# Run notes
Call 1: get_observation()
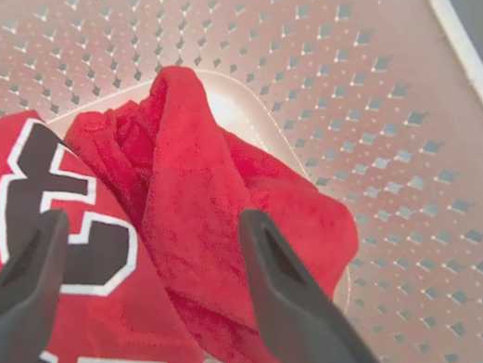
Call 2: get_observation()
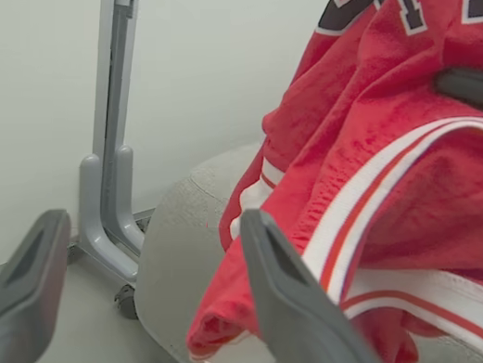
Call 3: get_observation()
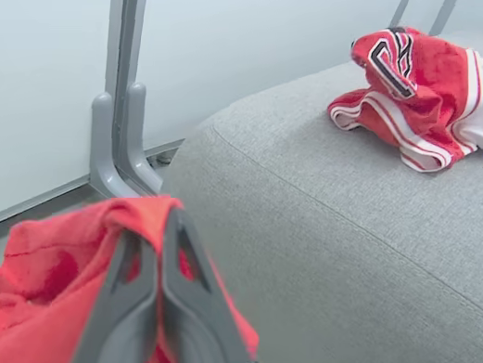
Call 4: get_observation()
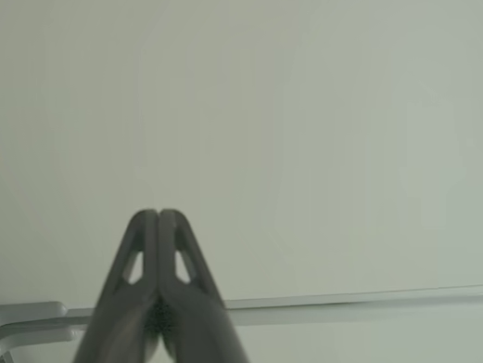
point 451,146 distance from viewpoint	747 mm
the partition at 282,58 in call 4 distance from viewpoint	634 mm
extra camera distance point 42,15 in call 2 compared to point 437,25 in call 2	407 mm
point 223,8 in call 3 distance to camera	872 mm
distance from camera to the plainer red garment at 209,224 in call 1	170 mm
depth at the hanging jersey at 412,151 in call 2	169 mm
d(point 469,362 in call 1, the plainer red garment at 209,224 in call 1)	111 mm
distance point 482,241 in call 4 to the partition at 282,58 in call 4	509 mm
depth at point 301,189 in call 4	762 mm
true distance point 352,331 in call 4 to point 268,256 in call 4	272 mm
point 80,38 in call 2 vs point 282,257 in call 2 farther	point 80,38 in call 2
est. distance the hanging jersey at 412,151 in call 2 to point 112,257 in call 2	709 mm
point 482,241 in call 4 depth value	864 mm
